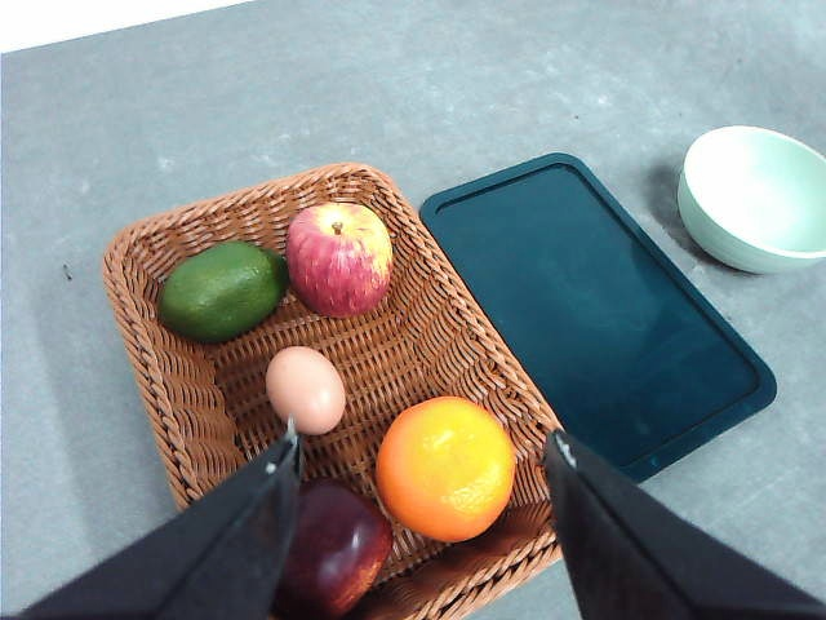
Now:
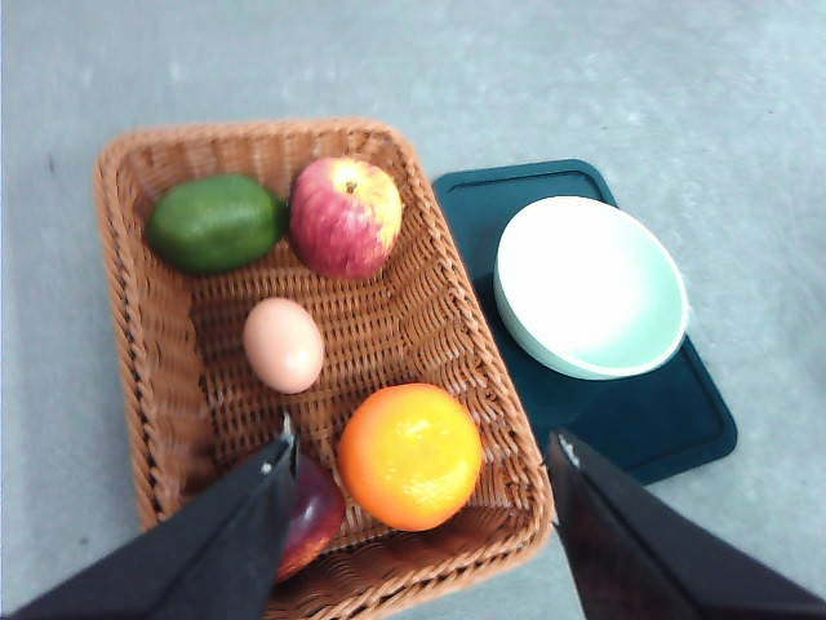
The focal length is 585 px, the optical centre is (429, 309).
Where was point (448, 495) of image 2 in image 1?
[486, 497]
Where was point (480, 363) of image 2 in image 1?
[495, 365]
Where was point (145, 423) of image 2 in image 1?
[187, 487]
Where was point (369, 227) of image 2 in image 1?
[361, 261]
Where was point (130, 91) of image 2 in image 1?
[126, 191]
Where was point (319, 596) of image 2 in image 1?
[382, 618]
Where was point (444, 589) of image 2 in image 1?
[501, 589]
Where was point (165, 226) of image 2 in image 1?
[176, 304]
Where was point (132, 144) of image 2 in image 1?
[131, 237]
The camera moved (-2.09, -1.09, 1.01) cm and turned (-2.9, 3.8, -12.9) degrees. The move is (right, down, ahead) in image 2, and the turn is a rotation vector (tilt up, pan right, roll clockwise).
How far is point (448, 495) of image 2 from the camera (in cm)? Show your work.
Same point in image 1: (486, 497)
Lens distortion: small
With the camera's turn undone = (486, 497) rotated by (2.9, -3.8, 12.9) degrees = (407, 468)
Shift in x = 407 - 448 = -41 px
Pixels from centre = 407 - 429 = -22 px
Depth = (focal length * move right - pixels from centre * move ahead) / shift = (585 * (-2.09) - (-22) * 1.01) / (-41) = (-1222.65 - (-22.22)) / (-41) = -1200.43 / (-41) = 29.3 cm
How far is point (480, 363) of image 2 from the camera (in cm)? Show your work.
Same point in image 1: (495, 365)
Lens distortion: small
With the camera's turn undone = (495, 365) rotated by (2.9, -3.8, 12.9) degrees = (445, 344)
Shift in x = 445 - 480 = -35 px
Pixels from centre = 445 - 429 = 16 px
Depth = (focal length * move right - pixels from centre * move ahead) / shift = (585 * (-2.09) - 16 * 1.01) / (-35) = (-1222.65 - 16.16) / (-35) = -1238.81 / (-35) = 35.4 cm
